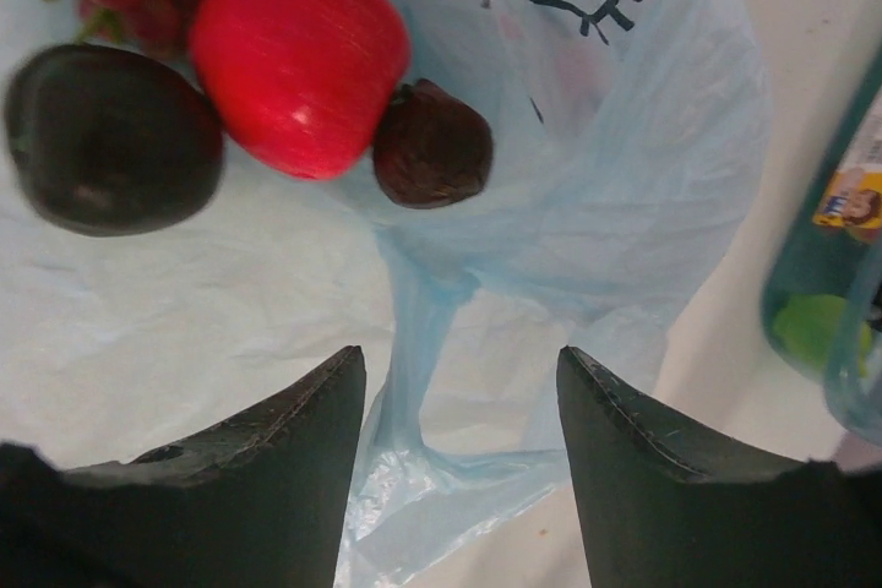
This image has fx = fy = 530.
Query: Please estimate how far the red fruit at (x=300, y=60) lies ahead of the gripper tips along its pointing axis. Tell me briefly.
Result: I'd say 86 millimeters.
Query: Would you say the red fruit at (x=300, y=60) is left or right of the gripper? Tell me briefly.
Result: That's left.
Query: Is the bag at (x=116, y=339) less than 80 millimeters from the gripper's fingertips?
Result: No
Query: Determine the axial distance between the fingertips and the dark round fruit at (x=113, y=131). Tell me briefly.
Result: 58 millimeters.
Query: Sighting down the gripper, is the dark round fruit at (x=113, y=131) within 50 millimeters of that line?
Result: No
